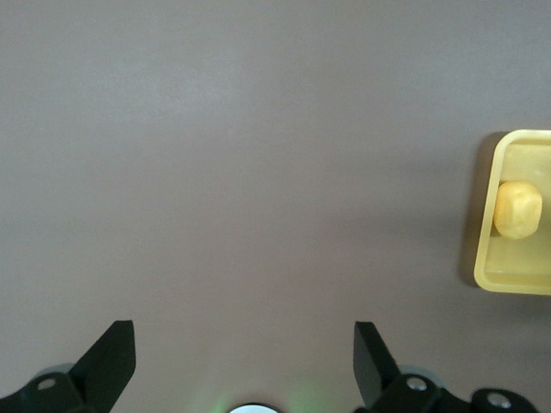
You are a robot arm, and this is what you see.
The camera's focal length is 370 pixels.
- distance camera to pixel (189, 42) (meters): 0.588
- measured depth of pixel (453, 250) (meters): 0.626
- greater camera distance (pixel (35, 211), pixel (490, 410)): pixel (35, 211)
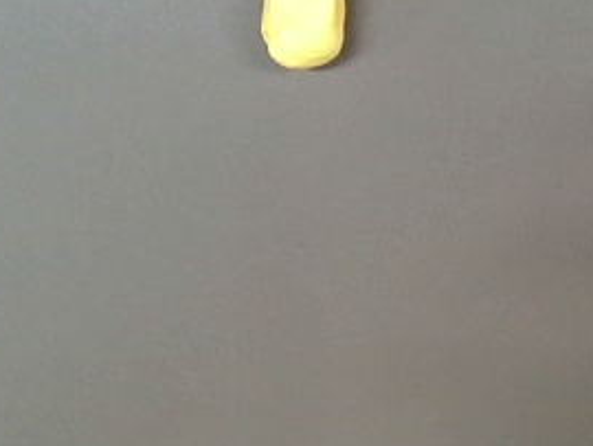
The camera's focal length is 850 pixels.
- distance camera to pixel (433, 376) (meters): 0.676
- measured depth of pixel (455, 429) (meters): 0.684
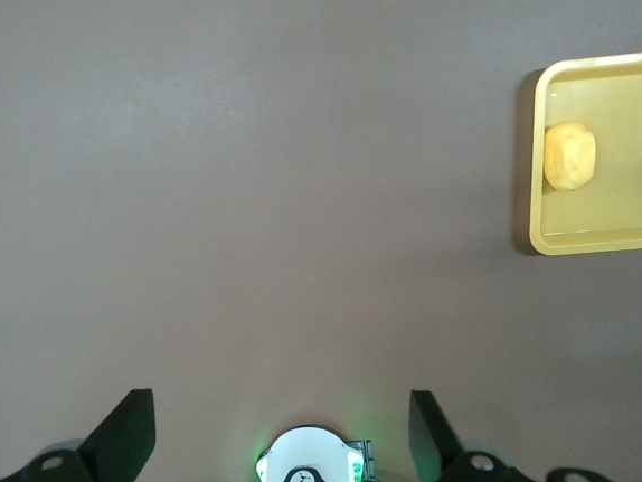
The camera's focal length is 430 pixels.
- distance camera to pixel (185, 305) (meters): 0.681
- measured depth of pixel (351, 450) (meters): 0.719
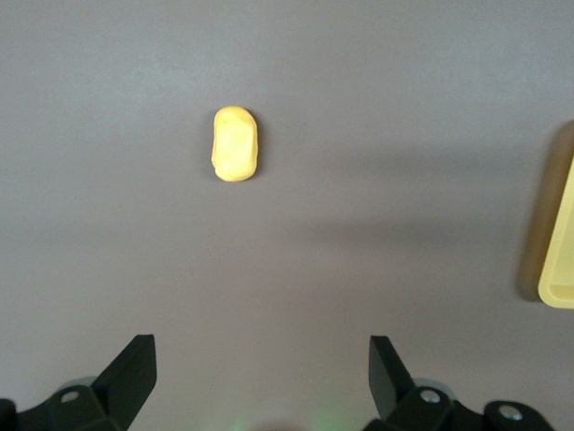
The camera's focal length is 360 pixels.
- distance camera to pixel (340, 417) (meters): 0.584
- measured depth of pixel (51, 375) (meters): 0.582
